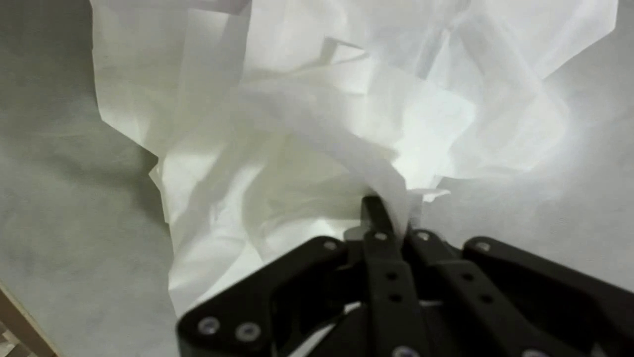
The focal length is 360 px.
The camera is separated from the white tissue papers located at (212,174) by 8 inches.
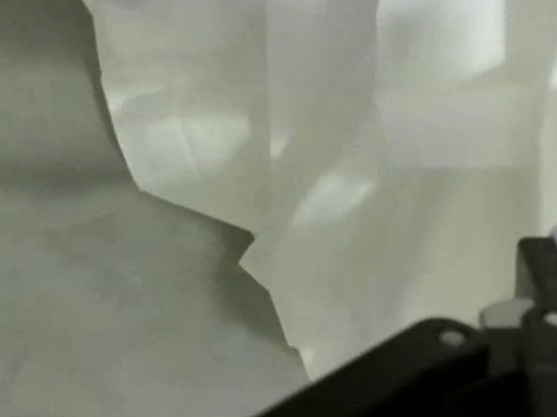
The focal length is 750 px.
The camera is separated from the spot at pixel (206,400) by 14 inches.
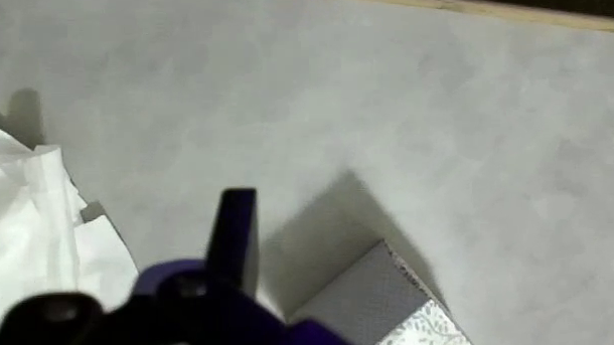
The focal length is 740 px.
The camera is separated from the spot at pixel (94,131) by 23 inches.
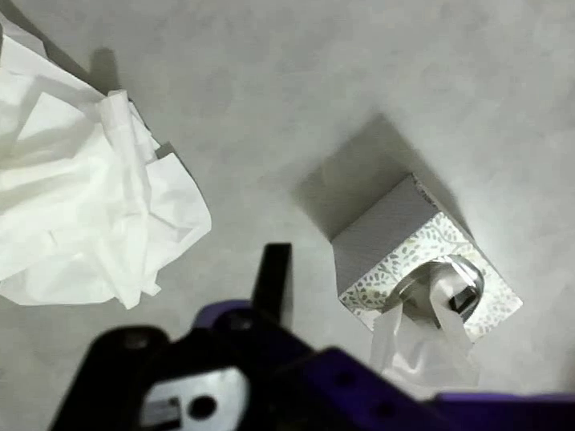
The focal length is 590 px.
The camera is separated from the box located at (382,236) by 20 inches.
